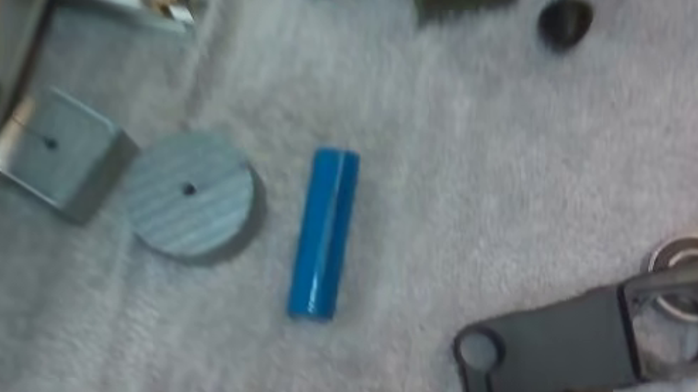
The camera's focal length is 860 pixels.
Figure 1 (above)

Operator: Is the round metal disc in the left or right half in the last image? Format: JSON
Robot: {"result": "left"}
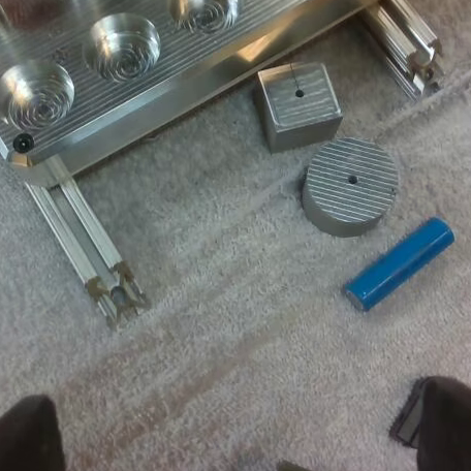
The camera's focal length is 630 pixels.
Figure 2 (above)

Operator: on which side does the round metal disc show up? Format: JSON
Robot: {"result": "right"}
